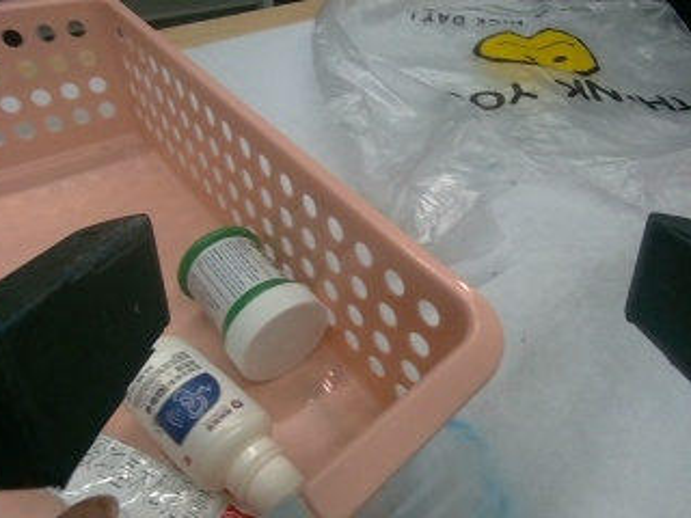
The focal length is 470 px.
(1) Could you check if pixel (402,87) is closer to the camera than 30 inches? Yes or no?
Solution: Yes.
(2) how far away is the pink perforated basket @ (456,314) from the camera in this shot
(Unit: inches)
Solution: 5.0 inches.
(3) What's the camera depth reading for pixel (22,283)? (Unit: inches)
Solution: 2.5 inches.
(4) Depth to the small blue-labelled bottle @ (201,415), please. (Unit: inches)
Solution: 6.0 inches.
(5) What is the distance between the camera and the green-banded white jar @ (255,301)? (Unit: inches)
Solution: 6.8 inches.
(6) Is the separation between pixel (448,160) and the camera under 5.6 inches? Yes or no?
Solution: No.
